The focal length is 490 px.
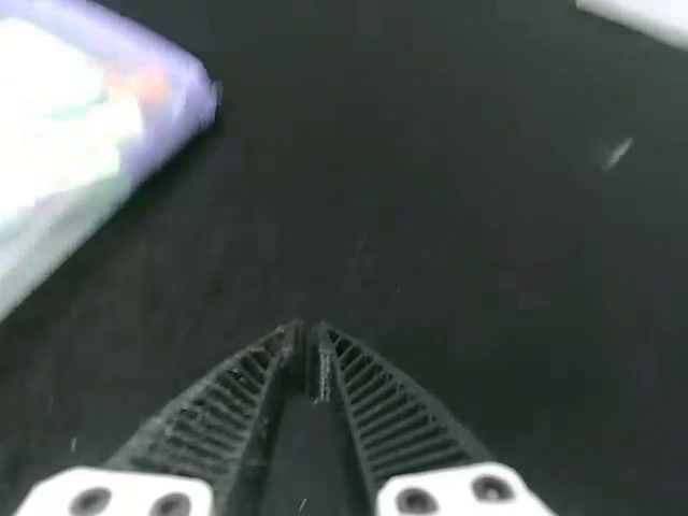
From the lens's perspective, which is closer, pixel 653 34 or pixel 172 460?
pixel 172 460

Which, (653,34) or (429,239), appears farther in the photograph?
(653,34)

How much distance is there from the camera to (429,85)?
0.905 ft

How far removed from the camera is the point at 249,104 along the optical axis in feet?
0.815

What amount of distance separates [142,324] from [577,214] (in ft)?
0.723

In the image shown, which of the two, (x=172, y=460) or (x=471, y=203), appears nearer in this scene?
(x=172, y=460)

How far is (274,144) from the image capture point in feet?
0.794

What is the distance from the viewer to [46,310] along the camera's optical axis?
0.193 meters

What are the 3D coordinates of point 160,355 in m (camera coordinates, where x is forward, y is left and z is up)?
(0.194, 0.070, -0.041)

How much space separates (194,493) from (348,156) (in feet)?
0.637

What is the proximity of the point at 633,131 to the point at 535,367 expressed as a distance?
0.167 metres

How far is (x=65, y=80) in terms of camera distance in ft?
0.751

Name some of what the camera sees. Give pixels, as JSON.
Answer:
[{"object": "pouch", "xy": [86, 160]}]

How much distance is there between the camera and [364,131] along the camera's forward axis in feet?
0.837

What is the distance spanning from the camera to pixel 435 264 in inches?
9.13

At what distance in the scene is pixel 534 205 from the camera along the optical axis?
0.256 m

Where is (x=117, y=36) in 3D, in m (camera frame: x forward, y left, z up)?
(0.243, 0.109, 0.107)

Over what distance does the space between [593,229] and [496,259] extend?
2.43 inches
